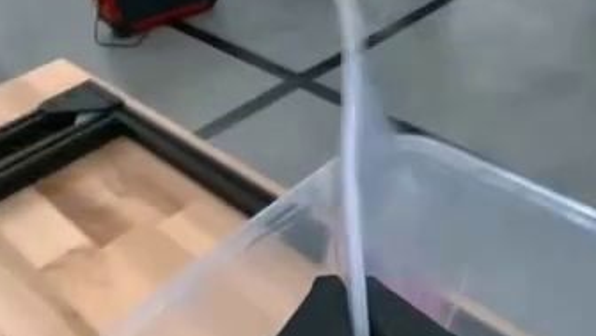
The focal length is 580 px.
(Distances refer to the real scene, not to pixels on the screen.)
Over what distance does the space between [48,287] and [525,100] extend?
1834 millimetres

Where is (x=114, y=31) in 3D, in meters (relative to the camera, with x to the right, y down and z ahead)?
(-0.775, -0.573, 2.495)

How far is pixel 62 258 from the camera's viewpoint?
0.433 metres

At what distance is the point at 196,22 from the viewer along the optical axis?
100.53 inches

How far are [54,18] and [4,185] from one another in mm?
2415

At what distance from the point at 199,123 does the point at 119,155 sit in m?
1.461

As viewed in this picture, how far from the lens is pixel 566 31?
7.583 feet

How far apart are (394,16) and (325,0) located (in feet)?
1.143

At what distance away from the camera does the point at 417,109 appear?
1.951m

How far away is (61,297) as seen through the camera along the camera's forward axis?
404 millimetres

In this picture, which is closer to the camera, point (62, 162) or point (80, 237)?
point (80, 237)

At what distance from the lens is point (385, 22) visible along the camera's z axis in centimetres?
244.2

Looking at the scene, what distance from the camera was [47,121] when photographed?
0.543m

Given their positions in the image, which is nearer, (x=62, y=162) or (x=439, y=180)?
(x=439, y=180)

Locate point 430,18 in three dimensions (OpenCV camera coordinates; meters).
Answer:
(0.547, -0.612, 2.450)

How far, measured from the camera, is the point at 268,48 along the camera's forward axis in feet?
7.665

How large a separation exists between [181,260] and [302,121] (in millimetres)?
1550

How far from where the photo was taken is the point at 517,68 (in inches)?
83.35

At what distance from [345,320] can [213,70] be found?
221.9 centimetres

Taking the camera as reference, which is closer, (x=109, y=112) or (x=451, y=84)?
(x=109, y=112)

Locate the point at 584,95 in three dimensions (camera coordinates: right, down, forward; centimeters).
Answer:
(96.4, -24.2, 196.6)

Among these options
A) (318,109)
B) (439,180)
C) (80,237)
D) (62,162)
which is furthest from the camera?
(318,109)

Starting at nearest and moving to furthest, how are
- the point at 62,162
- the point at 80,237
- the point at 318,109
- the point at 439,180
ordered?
the point at 439,180
the point at 80,237
the point at 62,162
the point at 318,109
